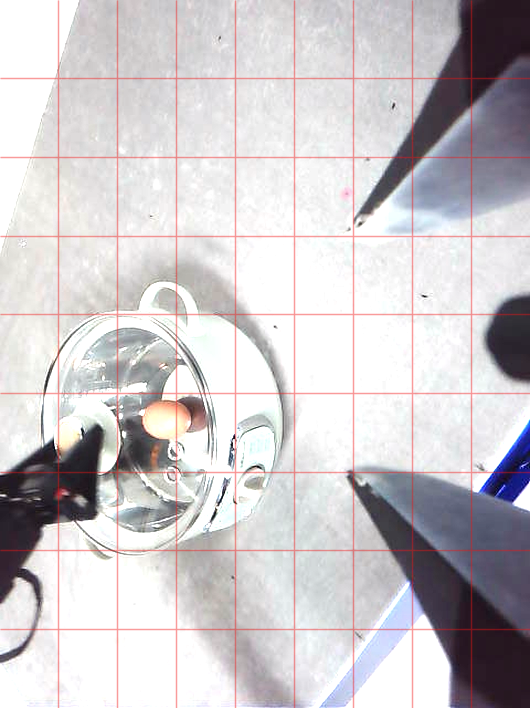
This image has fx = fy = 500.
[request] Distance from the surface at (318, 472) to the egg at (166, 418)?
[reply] 17.0 cm
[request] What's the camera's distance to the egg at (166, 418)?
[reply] 51.7 cm
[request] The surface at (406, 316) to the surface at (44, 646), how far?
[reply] 74.8 cm
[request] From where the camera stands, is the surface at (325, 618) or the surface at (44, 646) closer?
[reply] The surface at (325, 618)
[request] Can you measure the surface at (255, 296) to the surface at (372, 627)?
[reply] 36.1 cm
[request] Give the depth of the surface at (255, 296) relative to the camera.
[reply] 56.4 cm
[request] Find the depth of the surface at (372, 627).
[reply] 49.6 cm
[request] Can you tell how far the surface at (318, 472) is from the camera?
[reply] 52.6 cm
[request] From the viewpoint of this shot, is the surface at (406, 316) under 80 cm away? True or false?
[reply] True
